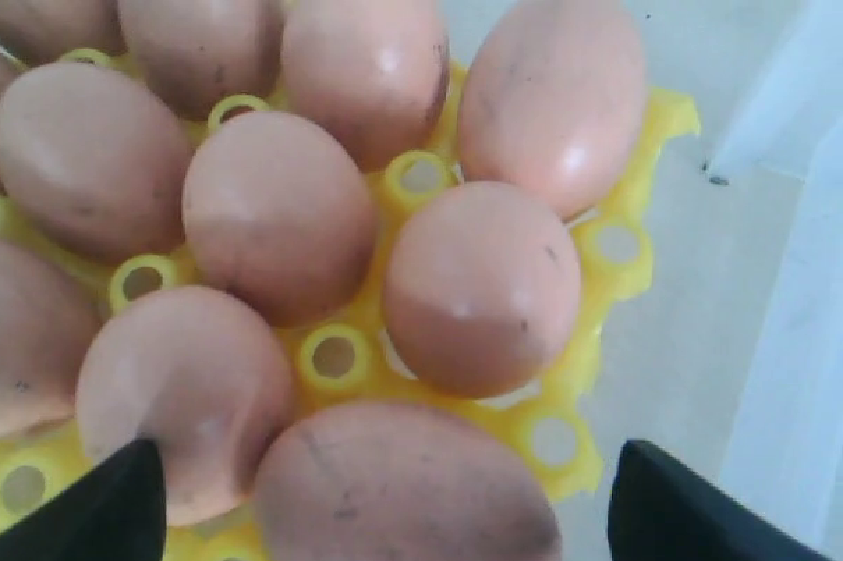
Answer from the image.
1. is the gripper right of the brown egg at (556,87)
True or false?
false
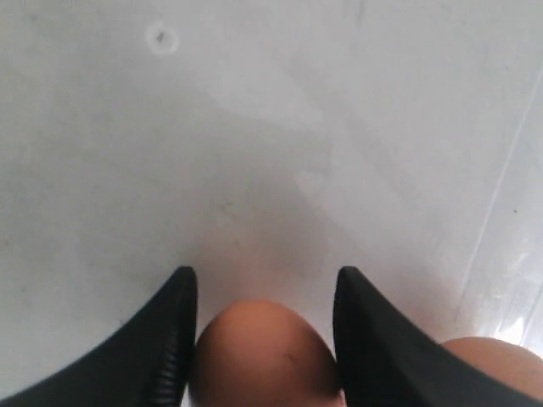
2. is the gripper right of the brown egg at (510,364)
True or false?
false
